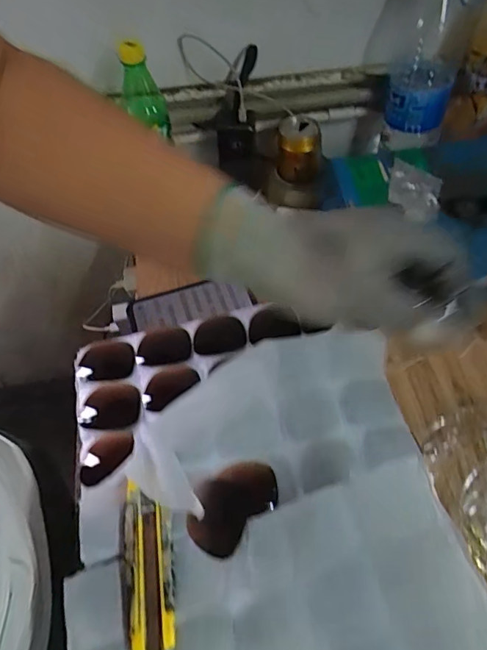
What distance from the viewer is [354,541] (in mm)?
331

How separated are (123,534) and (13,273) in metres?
0.681

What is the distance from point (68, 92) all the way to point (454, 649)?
42.2 centimetres

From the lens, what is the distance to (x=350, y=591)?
328 mm

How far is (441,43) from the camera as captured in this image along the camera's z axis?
62.4 centimetres

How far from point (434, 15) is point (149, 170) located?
1.769 feet

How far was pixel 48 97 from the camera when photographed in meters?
0.267

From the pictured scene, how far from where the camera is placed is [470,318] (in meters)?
0.261

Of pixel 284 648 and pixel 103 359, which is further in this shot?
pixel 103 359

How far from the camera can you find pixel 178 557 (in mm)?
367

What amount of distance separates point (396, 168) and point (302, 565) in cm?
46.2

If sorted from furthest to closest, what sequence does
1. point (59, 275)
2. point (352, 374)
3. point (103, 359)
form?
point (59, 275) > point (103, 359) > point (352, 374)

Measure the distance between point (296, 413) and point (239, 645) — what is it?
0.178m

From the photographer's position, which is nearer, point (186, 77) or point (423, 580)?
point (423, 580)

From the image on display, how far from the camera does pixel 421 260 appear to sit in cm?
25.4

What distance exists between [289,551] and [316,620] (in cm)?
4.6

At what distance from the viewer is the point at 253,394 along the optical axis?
42.4 cm

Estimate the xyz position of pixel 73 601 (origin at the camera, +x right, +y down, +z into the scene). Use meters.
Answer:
(-0.125, 0.205, 0.354)

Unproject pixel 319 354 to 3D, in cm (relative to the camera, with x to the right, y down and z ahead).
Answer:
(7.5, 2.8, 44.4)

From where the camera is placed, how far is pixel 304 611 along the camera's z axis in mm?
334

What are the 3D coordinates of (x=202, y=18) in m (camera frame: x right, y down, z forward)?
(-0.063, -0.469, 0.674)

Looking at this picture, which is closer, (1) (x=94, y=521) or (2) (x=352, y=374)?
(1) (x=94, y=521)

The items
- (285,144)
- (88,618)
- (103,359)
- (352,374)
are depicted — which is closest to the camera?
(88,618)
